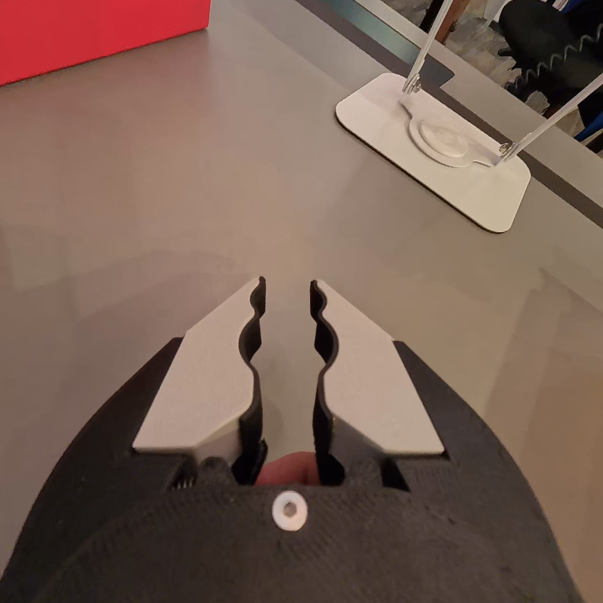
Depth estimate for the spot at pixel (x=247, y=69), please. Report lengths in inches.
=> 12 in
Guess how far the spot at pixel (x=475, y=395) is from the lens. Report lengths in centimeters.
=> 22 cm
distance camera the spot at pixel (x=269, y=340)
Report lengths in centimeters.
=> 19 cm
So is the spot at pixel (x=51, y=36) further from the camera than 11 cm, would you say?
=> yes
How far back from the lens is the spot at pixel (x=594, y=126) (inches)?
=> 57 in
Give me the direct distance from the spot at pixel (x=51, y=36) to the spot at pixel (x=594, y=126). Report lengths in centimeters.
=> 209 cm
